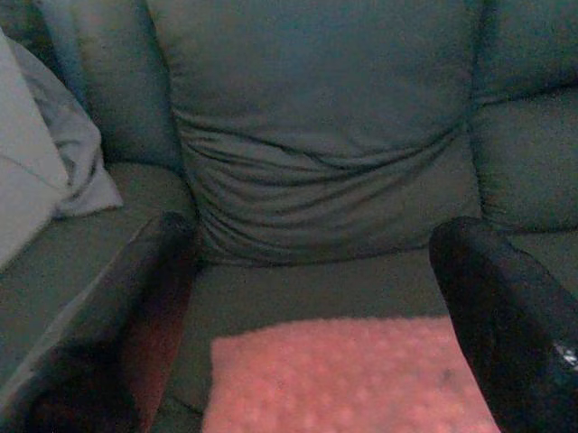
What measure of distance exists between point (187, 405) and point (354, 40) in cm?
51.6

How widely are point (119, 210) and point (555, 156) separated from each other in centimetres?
70.2

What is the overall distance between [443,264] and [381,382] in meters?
0.246

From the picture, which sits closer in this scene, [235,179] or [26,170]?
[26,170]

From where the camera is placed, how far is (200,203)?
0.620 m

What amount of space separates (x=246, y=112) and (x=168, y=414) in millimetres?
406

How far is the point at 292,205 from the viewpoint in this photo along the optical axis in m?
0.574

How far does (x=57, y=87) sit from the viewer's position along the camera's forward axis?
57.9 centimetres

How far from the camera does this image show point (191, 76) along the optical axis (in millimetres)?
550

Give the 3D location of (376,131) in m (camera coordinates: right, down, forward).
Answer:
(0.130, -0.133, 0.567)

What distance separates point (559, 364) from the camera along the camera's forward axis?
5.6cm

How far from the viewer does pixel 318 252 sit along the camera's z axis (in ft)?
1.934

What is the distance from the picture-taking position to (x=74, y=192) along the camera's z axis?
0.489m

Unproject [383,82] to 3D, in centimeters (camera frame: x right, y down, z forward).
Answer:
(13.7, -20.1, 54.7)

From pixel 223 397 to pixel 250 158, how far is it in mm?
352

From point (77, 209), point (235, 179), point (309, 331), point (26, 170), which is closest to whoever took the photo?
point (309, 331)

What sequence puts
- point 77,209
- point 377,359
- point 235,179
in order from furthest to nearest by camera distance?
point 235,179 > point 77,209 > point 377,359

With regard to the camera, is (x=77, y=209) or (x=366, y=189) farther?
(x=366, y=189)

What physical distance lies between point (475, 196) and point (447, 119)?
143mm

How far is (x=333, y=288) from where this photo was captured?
543 mm

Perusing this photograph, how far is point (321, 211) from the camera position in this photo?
57.7 cm

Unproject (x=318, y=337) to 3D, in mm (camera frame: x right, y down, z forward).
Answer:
(25, 117, 354)

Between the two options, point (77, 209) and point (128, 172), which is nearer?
point (77, 209)
